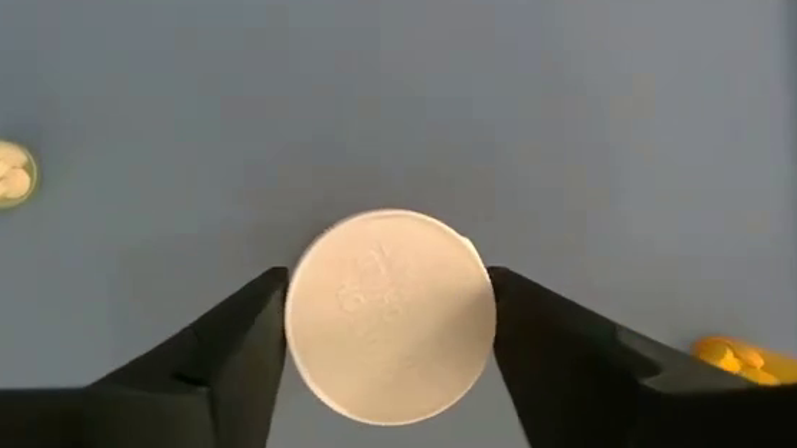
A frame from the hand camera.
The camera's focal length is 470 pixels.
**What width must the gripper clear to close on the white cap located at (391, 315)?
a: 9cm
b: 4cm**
b

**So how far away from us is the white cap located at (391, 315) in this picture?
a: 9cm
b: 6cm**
a

